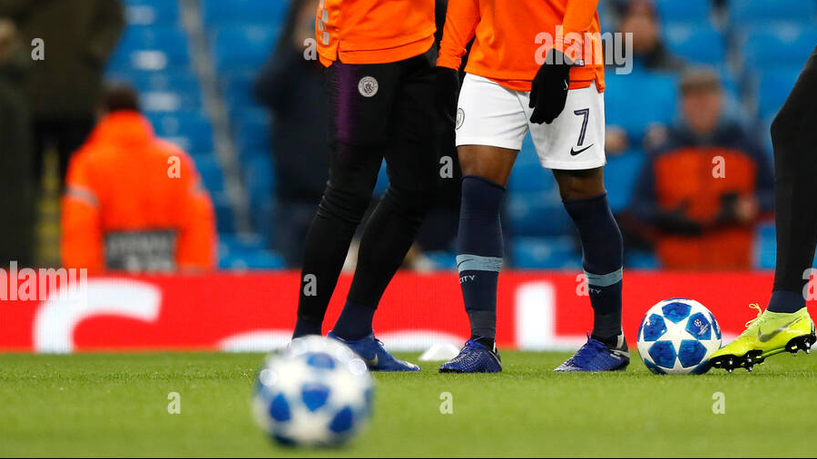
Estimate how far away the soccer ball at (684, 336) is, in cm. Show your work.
Opposite edges: (637, 339), (721, 339)
Physical size ~ 30.6 cm
Size in the image = 721 - 637 = 84 px
Focal length ~ 1800 px
Distance from the camera = focal length * physical size / size in the image = 1800 * 30.6 / 84 = 655.7 cm
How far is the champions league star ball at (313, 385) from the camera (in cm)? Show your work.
Opposite edges: (252, 394), (374, 394)
Physical size ~ 31.2 cm
Size in the image = 374 - 252 = 122 px
Distance from the camera = focal length * physical size / size in the image = 1800 * 31.2 / 122 = 460.3 cm
